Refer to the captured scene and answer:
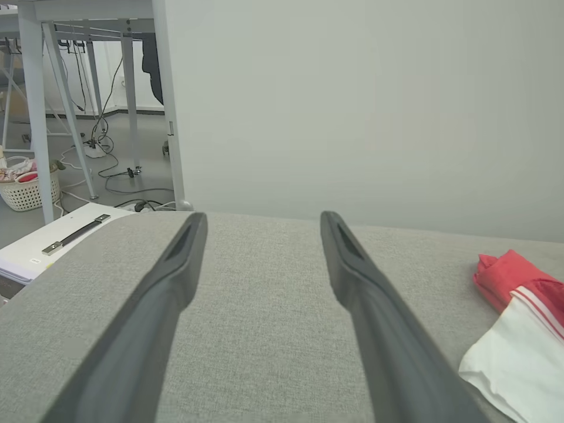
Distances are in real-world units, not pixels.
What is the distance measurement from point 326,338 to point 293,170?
17.97 inches

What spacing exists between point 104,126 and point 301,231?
6.920 feet

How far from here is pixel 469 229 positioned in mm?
693

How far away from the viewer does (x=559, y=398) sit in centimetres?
23.7

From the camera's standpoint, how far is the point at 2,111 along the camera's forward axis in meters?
1.83

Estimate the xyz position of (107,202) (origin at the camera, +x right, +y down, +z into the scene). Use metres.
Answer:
(-0.780, -0.038, 1.205)

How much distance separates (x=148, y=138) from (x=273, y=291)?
2.16 metres

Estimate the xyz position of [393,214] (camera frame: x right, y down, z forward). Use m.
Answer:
(0.258, 0.005, 0.697)

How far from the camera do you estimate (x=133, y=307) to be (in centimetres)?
6.5

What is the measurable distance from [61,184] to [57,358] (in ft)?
4.67

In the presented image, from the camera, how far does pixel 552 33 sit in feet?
1.63

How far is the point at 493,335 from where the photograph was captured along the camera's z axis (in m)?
0.29

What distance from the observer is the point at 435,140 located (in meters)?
0.61

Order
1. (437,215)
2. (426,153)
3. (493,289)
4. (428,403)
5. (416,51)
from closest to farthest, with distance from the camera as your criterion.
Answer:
(428,403)
(493,289)
(416,51)
(426,153)
(437,215)

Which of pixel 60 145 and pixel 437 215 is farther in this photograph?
pixel 60 145

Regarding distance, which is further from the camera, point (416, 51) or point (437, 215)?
point (437, 215)

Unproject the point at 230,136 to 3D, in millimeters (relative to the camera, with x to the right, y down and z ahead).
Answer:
(-119, -175, 649)

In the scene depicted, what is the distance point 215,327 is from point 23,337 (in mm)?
188

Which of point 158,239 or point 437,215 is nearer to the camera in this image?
point 158,239

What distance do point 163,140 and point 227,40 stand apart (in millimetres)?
1751

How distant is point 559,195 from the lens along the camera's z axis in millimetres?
634

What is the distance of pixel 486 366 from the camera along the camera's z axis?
258mm

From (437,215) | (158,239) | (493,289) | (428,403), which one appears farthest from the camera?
(437,215)
